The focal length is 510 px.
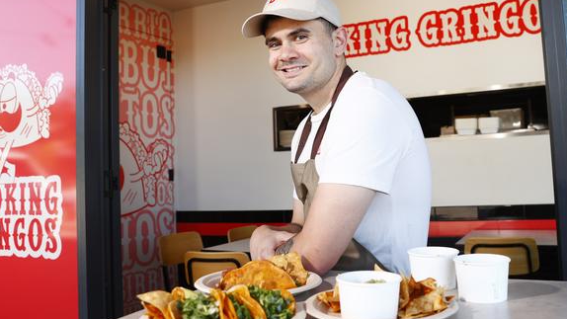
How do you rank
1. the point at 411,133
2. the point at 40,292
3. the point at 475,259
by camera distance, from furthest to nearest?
the point at 40,292, the point at 411,133, the point at 475,259

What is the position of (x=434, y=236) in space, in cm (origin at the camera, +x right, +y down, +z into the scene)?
(146, 75, 495)

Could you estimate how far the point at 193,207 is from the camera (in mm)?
6150

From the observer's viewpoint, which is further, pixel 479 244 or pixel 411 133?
pixel 479 244

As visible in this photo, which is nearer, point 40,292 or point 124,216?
point 40,292

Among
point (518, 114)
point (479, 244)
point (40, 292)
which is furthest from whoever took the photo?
point (518, 114)

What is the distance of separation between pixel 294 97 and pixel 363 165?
14.1ft

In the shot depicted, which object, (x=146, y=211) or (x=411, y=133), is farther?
(x=146, y=211)

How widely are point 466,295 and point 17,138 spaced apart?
2704 millimetres

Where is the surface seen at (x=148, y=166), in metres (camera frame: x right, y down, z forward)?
(-1.54, 0.08, 5.87)

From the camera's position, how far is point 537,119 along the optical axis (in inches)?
183

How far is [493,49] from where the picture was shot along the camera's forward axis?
15.7 feet

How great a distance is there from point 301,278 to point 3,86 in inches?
102

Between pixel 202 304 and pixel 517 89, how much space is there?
4550mm

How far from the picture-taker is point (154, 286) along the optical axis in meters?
5.88

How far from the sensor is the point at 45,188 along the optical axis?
281cm

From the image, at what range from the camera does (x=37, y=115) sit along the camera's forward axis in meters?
2.87

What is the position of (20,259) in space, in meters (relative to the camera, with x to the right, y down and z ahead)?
(-1.47, 0.56, 2.88)

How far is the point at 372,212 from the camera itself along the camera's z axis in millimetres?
1530

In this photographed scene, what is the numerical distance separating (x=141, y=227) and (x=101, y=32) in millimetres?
3354

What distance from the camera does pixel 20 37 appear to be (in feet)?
9.76

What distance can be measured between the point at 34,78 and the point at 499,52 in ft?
12.9

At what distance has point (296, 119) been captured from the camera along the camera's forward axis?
5642 mm
